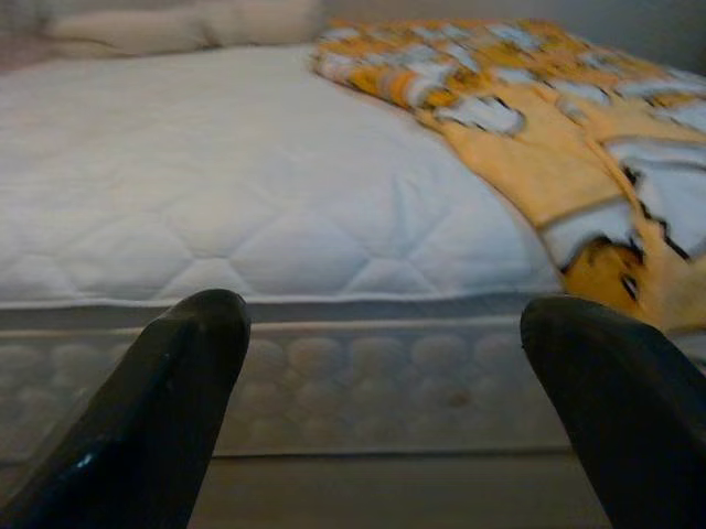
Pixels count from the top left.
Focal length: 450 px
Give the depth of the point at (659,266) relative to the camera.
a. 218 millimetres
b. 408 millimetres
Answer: b
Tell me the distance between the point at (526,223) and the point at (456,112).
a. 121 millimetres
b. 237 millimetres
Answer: b
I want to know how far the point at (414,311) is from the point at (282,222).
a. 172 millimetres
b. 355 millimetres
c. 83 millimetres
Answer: a
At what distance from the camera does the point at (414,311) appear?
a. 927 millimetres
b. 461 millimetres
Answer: b
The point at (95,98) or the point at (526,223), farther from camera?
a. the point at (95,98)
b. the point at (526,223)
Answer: a
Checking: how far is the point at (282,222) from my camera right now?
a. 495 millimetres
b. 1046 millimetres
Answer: a
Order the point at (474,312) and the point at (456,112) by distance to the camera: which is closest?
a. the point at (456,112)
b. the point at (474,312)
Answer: b
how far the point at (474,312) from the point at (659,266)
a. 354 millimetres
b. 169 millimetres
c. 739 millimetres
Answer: b
